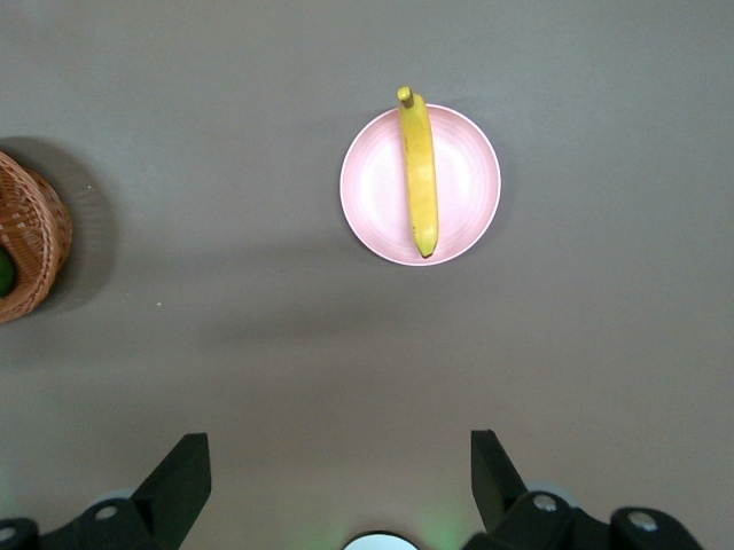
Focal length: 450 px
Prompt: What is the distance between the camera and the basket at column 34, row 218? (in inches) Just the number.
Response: 22.9

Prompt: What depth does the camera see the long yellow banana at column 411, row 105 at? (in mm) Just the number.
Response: 473

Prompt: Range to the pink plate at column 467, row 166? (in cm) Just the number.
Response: 54.4

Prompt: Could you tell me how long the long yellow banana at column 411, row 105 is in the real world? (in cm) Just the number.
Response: 18.6

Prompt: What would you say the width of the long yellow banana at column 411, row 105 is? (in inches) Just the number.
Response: 1.4

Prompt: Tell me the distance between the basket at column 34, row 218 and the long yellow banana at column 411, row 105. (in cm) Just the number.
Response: 51.0

